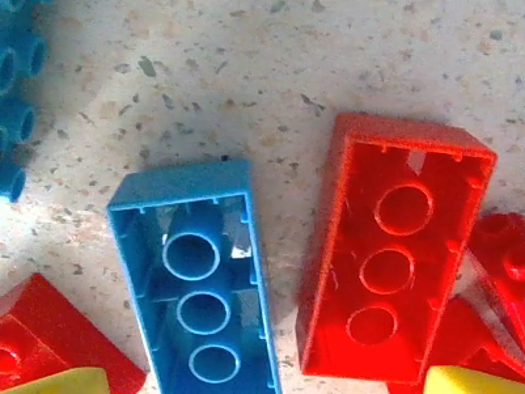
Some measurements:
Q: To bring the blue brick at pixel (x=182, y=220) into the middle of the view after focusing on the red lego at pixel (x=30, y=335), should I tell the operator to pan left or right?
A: right
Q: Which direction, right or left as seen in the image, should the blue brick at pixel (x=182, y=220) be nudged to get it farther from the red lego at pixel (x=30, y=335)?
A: right
